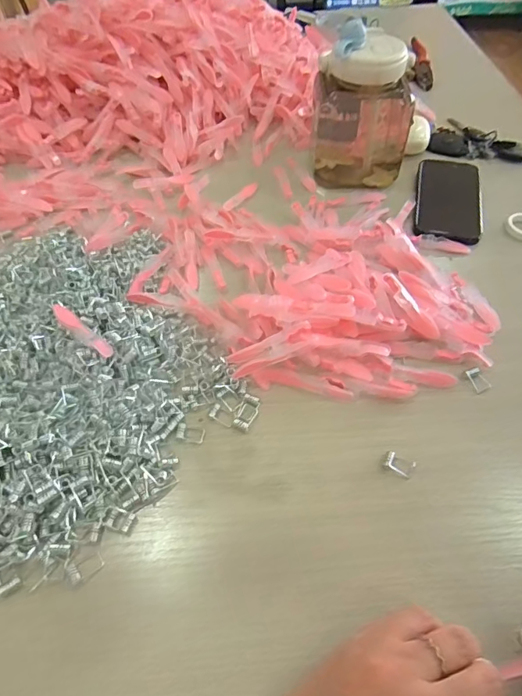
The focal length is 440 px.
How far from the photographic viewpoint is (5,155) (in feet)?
2.014

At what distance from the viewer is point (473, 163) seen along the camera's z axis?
0.581 m

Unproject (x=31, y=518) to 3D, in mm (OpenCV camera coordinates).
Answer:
(-163, 121, 316)

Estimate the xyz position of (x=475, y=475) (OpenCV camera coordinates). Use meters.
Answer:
(0.167, 0.099, 0.346)

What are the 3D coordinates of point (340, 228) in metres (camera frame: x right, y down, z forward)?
(0.089, -0.133, 0.497)

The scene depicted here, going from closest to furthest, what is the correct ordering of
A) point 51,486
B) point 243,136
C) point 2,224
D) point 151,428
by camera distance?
point 51,486, point 151,428, point 2,224, point 243,136

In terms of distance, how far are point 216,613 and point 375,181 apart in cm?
51.0

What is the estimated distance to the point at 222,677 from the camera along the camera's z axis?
27.3 centimetres

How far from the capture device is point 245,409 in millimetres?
375

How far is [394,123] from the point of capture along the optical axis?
53.2 centimetres

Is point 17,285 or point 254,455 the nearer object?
point 254,455

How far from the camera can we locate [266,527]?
0.324 m

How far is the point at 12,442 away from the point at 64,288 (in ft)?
0.553

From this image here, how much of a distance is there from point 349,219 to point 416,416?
0.257m

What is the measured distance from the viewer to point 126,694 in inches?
10.49

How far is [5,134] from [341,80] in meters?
0.455

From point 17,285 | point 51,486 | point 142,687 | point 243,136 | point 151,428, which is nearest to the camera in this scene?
point 142,687

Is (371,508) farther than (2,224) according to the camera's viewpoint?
No

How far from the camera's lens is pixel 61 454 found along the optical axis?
13.35 inches

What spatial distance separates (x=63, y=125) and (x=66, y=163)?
0.055m

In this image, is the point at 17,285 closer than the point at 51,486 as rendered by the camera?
No

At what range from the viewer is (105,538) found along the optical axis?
1.036 ft

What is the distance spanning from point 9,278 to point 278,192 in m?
0.328
